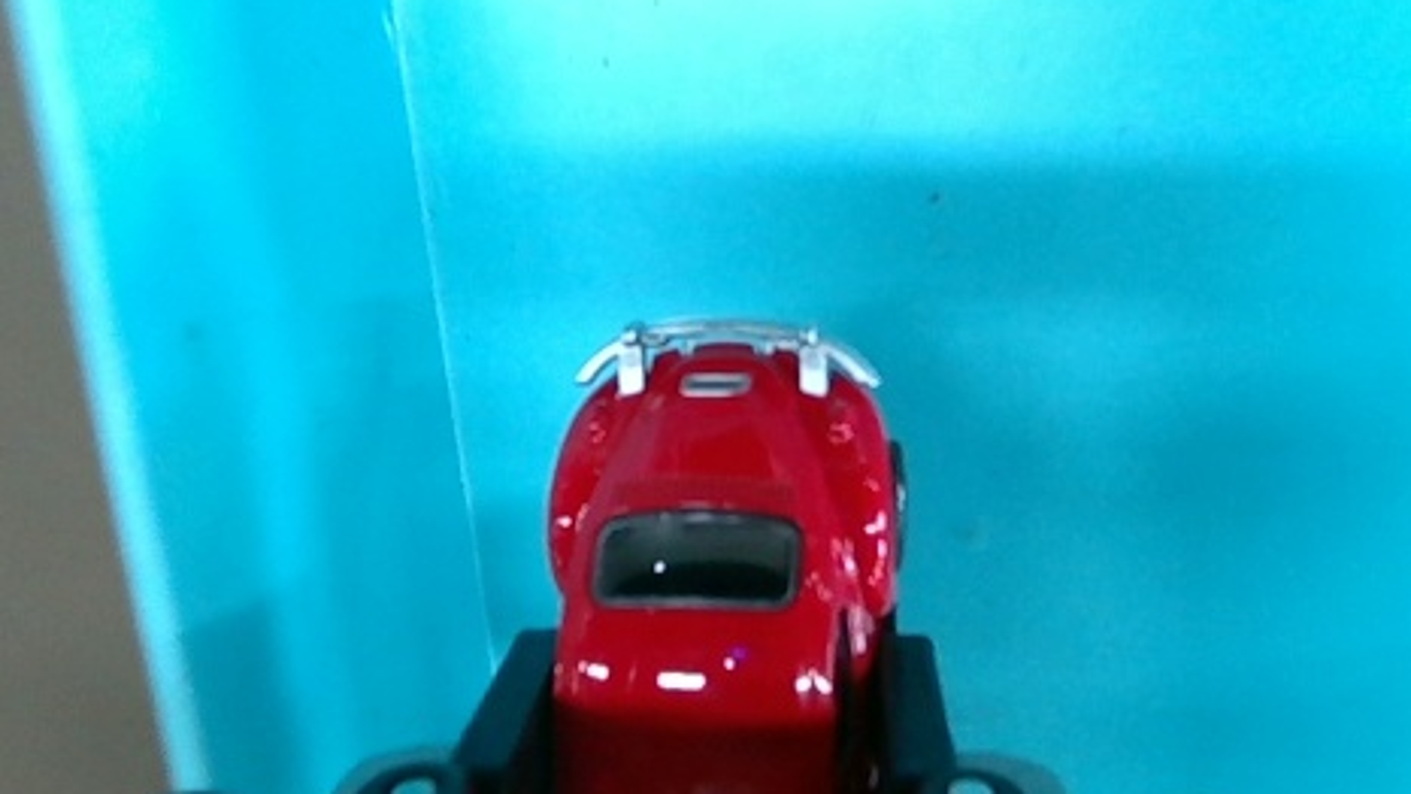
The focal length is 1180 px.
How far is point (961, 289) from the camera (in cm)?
24.3
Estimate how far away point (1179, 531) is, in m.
0.252
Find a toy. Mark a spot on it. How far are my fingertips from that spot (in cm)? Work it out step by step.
Where the fingertips would meet: at (729, 704), depth ≈ 16.4 cm
Toy: at (728, 492), depth ≈ 14.0 cm
Ahead = object depth − fingertip depth = 14.0 − 16.4 = -2.4 cm
Right of the fingertips ≈ 0.1 cm
Down from the fingertips ≈ -3.4 cm
Distance = √(ahead² + right² + down²) = √((-2.4)² + 0.1² + (-3.4)²) = 4.2 cm
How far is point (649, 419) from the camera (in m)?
0.149
